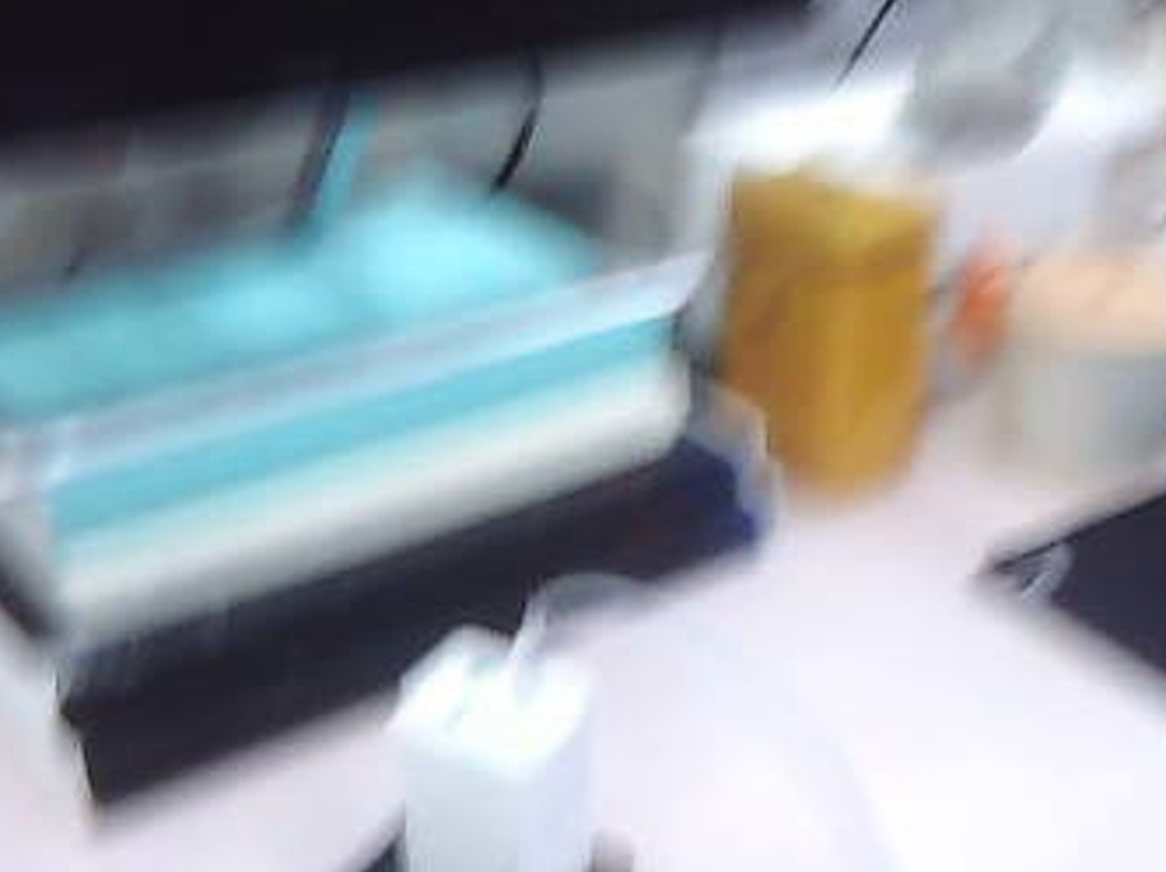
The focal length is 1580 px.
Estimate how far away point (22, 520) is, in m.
0.52
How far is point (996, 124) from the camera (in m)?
0.75
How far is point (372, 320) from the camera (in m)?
0.60
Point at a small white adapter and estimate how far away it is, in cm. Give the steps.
Pixel: (495, 723)
Edges: (409, 795), (587, 791)
Apparent size = sqrt((587 - 409)^2 + (795 - 791)^2) = 178 px
Real size: about 4.6 cm
Depth = focal length * real size / apparent size = 1580 * 4.6 / 178 = 40.8 cm
